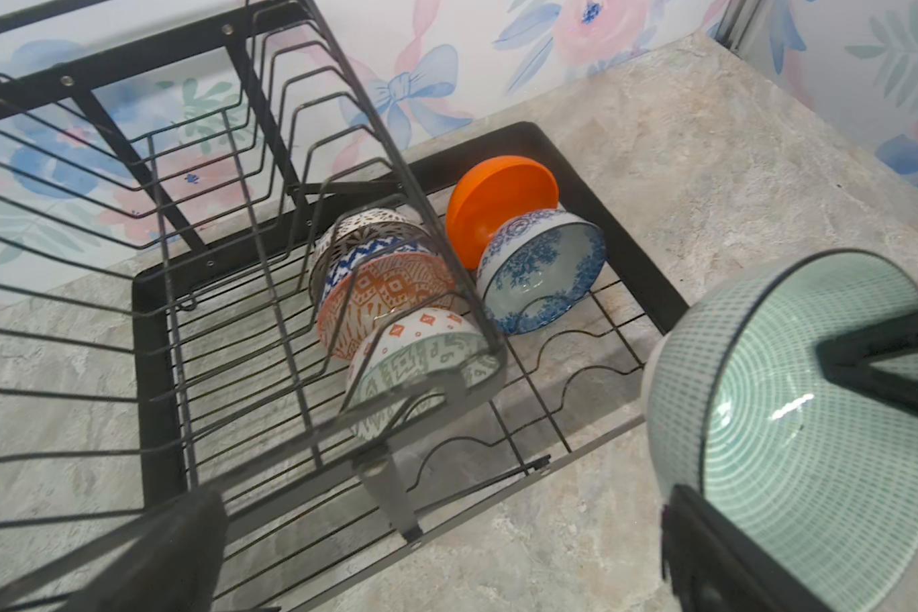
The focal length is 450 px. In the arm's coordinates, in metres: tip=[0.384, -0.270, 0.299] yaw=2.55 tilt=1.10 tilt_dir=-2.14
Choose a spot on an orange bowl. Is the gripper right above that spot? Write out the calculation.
Orange bowl: at (505, 186)
Going straight down, the gripper lands at: (465, 571)
Offset right in the image: about 0.046 m
Offset up in the image: about 0.268 m
Image right, in the arm's axes = (cos(yaw), sin(yaw)) = (cos(2.55), sin(2.55)) = (-0.830, 0.558)
Image up, in the arm's axes = (-sin(yaw), cos(yaw)) = (-0.558, -0.830)
Move = offset right * image right + offset up * image up = 0.046 * (-0.830, 0.558) + 0.268 * (-0.558, -0.830) = (-0.188, -0.197) m
New position = tip + move = (0.384, -0.270) + (-0.188, -0.197) = (0.196, -0.467) m
Length of the move = sqrt((-0.188)^2 + (-0.197)^2) = 0.272 m
Lined up (within 0.02 m)? 0.272 >= 0.02, so no
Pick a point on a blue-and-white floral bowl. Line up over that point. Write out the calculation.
Blue-and-white floral bowl: at (545, 253)
Going straight down, the gripper lands at: (465, 571)
Offset right in the image: about 0.082 m
Offset up in the image: about 0.225 m
Image right, in the arm's axes = (cos(yaw), sin(yaw)) = (cos(2.55), sin(2.55)) = (-0.830, 0.558)
Image up, in the arm's axes = (-sin(yaw), cos(yaw)) = (-0.558, -0.830)
Move = offset right * image right + offset up * image up = 0.082 * (-0.830, 0.558) + 0.225 * (-0.558, -0.830) = (-0.194, -0.141) m
New position = tip + move = (0.384, -0.270) + (-0.194, -0.141) = (0.190, -0.411) m
Length of the move = sqrt((-0.194)^2 + (-0.141)^2) = 0.240 m
Lined up to begin with (within 0.02 m)? 0.240 >= 0.02, so no
